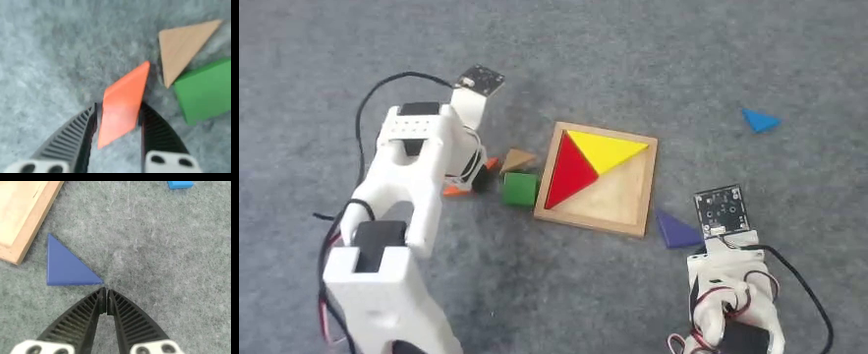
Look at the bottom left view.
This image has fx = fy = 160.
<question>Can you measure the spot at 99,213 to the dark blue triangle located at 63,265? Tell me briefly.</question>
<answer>Roughly 2.9 inches.</answer>
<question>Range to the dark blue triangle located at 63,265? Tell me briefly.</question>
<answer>5.7 inches from the camera.</answer>
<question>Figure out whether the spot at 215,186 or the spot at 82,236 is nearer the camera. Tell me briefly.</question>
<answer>The spot at 82,236, it seems.</answer>
